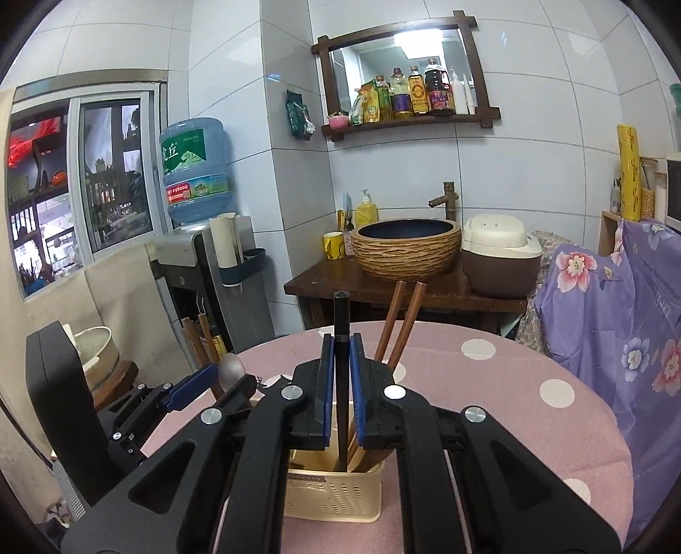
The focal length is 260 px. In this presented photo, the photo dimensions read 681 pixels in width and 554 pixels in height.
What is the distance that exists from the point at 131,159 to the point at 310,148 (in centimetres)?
81.4

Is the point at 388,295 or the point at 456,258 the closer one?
the point at 388,295

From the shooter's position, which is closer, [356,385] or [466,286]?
[356,385]

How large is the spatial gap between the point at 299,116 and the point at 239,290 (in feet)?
2.246

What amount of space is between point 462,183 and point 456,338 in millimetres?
730

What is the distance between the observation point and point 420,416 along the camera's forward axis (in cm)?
6.8

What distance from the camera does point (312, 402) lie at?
78 millimetres

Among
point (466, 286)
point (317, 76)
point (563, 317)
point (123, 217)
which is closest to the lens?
point (563, 317)

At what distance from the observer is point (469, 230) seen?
24.30 inches

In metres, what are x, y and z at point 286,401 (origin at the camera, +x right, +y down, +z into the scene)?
(-0.017, 0.039, 0.074)

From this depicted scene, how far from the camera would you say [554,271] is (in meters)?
0.543

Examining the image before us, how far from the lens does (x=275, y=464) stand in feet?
0.165

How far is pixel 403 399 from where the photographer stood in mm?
77

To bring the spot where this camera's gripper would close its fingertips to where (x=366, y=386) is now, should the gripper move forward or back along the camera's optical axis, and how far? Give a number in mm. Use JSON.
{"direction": "back", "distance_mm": 44}

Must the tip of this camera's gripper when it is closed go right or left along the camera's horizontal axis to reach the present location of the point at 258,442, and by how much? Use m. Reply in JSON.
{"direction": "left", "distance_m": 0.023}

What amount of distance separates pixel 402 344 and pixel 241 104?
1.016 metres

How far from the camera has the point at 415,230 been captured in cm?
96.8

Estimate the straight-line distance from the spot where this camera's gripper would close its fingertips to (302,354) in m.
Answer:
0.421

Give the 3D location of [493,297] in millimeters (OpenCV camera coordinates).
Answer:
(408, 60, 618)

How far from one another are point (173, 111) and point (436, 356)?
1.380m

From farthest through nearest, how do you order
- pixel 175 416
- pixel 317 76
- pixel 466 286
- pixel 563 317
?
pixel 317 76 > pixel 466 286 > pixel 563 317 > pixel 175 416

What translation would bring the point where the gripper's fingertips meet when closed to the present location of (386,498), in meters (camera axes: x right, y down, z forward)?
(0.051, 0.222, 0.089)

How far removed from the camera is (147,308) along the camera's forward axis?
0.858 metres

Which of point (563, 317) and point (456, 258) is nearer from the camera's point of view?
point (563, 317)

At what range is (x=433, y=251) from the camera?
72.3 centimetres

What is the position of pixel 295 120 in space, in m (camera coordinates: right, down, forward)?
(-0.173, -0.581, 0.854)

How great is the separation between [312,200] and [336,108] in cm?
46.3
